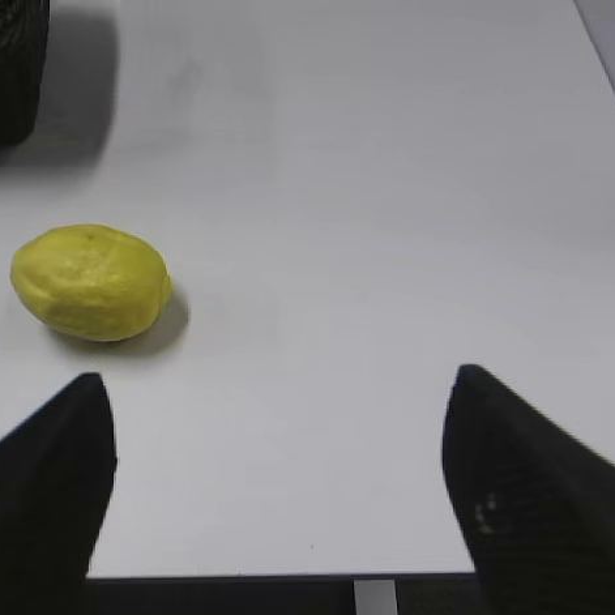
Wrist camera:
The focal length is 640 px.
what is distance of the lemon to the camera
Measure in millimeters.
337
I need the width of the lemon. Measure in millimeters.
84
